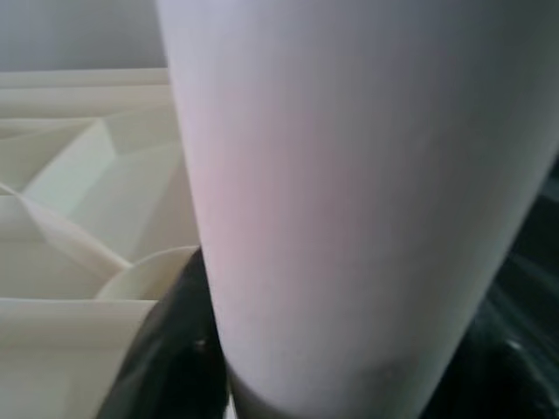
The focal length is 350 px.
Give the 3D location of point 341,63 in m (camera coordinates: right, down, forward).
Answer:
(0.006, -0.015, 0.037)

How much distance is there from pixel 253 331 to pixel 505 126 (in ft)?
0.140

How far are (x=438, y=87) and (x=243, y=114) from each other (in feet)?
0.072

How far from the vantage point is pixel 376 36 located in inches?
1.40

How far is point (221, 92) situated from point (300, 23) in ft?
0.040

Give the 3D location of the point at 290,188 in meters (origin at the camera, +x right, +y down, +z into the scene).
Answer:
(0.001, -0.002, 0.045)

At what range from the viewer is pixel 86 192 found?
0.701 feet

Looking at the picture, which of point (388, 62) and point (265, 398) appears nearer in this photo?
point (388, 62)

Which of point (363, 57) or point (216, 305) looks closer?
point (363, 57)

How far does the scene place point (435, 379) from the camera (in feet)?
0.189

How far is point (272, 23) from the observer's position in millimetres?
36

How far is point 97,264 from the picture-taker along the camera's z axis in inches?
6.36

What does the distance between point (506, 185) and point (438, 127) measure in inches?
0.61

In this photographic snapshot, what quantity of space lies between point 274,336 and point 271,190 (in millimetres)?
22

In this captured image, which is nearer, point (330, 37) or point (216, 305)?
point (330, 37)

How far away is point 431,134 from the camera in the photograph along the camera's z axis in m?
0.040

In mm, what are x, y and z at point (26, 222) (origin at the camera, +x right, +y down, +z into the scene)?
(-140, 10, 194)

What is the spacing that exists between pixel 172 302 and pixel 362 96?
0.151 ft

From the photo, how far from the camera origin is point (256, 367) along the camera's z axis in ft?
0.180

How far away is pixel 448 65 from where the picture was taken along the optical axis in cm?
3.6

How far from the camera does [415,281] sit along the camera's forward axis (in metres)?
0.051
